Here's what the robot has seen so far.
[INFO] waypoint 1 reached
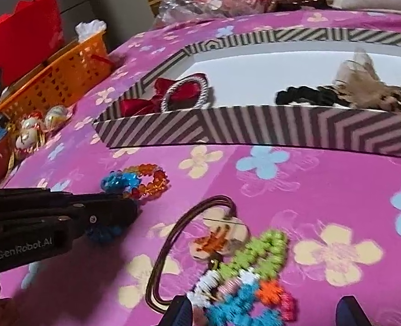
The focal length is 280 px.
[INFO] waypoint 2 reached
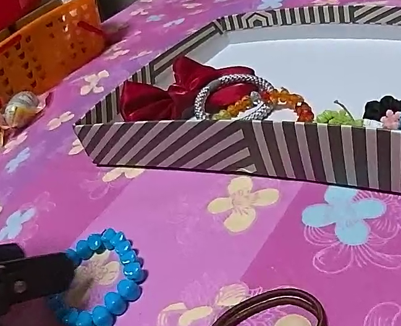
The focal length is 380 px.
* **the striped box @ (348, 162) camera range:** 16.7 cm.
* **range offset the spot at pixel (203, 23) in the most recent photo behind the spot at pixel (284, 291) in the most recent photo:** 44.3 cm.
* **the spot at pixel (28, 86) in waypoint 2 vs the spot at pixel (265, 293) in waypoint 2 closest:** The spot at pixel (265, 293) in waypoint 2.
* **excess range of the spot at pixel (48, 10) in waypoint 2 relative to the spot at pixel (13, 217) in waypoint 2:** 28.9 cm.
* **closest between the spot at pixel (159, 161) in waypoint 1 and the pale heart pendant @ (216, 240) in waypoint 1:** The pale heart pendant @ (216, 240) in waypoint 1.
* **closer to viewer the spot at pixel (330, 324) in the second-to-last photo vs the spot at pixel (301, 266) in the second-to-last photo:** The spot at pixel (330, 324) in the second-to-last photo.
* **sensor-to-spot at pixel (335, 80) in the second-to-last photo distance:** 26.5 cm.
